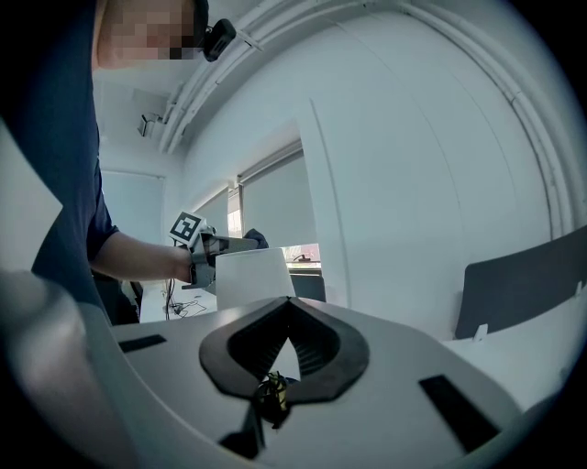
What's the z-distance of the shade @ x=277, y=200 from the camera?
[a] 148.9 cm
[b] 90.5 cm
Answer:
b
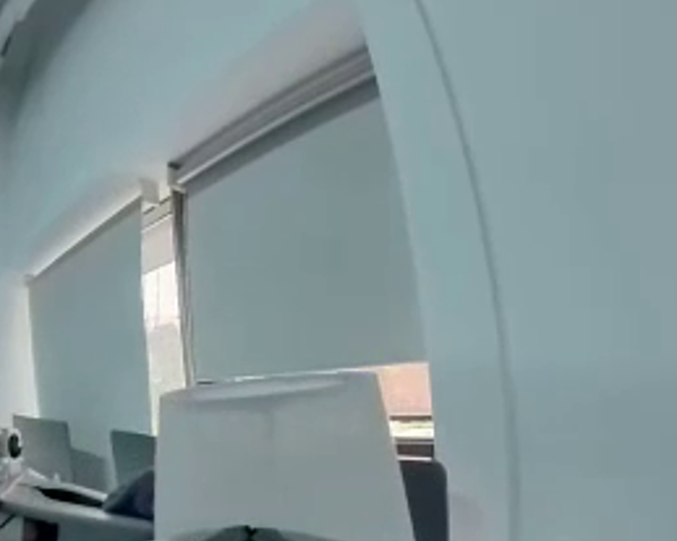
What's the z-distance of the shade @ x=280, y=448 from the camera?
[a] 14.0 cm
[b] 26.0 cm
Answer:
a
